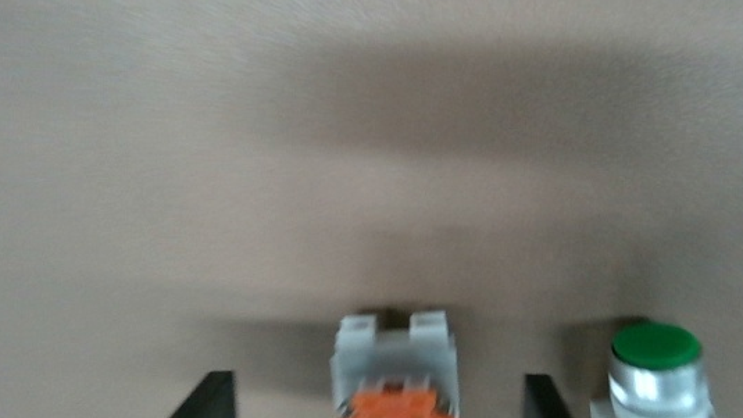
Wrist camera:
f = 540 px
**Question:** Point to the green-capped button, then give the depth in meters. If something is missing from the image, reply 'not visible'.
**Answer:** 657,382, 0.15 m

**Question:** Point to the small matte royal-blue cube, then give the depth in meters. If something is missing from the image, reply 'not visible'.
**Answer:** not visible

